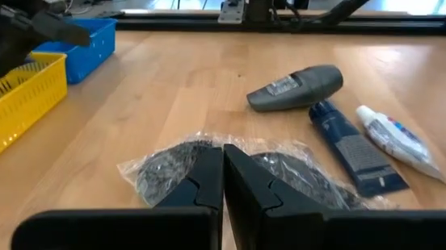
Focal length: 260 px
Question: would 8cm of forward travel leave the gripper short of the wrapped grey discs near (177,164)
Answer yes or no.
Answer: yes

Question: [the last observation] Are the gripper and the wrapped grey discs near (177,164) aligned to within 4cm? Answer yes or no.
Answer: no

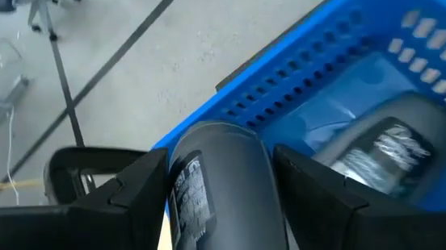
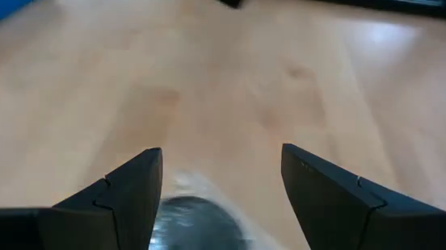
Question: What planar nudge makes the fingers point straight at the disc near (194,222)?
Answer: Approximately 1.1cm to the left and 7.1cm down.

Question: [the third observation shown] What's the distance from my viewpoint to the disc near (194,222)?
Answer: Looks like 16.9cm.

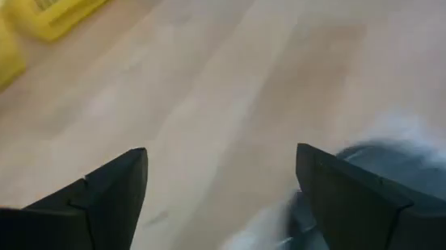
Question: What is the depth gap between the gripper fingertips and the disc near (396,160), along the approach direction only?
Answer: Approximately 1.7cm.

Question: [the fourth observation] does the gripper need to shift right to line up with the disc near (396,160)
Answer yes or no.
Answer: yes

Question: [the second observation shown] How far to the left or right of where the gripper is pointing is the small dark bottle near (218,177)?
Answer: Estimate: 0.3cm to the left.

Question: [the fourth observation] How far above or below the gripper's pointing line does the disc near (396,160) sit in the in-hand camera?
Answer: Around 1.4cm down, I think.

